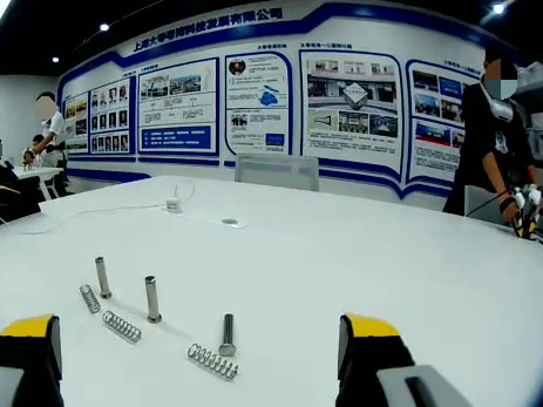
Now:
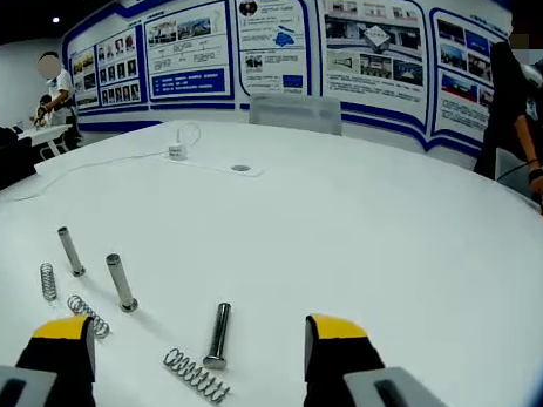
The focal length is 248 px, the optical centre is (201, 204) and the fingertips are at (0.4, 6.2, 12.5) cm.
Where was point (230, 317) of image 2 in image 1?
[234, 323]
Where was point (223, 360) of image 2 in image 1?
[233, 347]
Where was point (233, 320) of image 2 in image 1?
[237, 326]
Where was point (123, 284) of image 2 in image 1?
[154, 301]
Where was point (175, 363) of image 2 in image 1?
[196, 354]
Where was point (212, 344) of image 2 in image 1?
[224, 337]
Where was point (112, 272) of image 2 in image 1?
[147, 290]
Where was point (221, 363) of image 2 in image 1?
[232, 349]
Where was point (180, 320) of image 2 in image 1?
[196, 328]
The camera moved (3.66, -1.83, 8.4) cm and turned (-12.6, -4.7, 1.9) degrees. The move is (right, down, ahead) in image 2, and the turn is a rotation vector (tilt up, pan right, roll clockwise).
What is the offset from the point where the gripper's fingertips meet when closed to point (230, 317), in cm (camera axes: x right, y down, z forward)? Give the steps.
Match in image 1: (234, 323)
Lens distortion: too large to triangulate
Estimated depth ≈ 19.1 cm
Right of the camera ≈ 2.4 cm
Down from the camera ≈ 9.5 cm
Offset = (right, down, depth) − fingertips = (2.4, 9.5, 19.1) − (0.4, 6.2, 12.5) = (2.0, 3.3, 6.6) cm
Would closing now pinch that exact spot? no
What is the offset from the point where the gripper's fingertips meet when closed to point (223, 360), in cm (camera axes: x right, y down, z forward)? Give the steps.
Match in image 1: (233, 347)
Lens distortion: significant, but it mostly cancels in the depth
Corrected for the turn = (233, 347) rotated by (12.6, 4.7, -1.9) degrees = (254, 282)
Parallax in y = 282 − 360 = -78 px
Pixels from centre = 282 − 204 = 78 px
Depth = (focal length × move down − pixels from centre × move ahead) ÷ parallax = (248 × (-1.83) − 78 × 8.4) ÷ (-78) = (-453.84 − 655.2) ÷ (-78) = -1109.04 ÷ (-78) = 14.2 cm
Right of the camera ≈ 1.5 cm
Down from the camera ≈ 10.5 cm
Offset = (right, down, depth) − fingertips = (1.5, 10.5, 14.2) − (0.4, 6.2, 12.5) = (1.1, 4.3, 1.7) cm
Would closing now pinch that exact spot? no
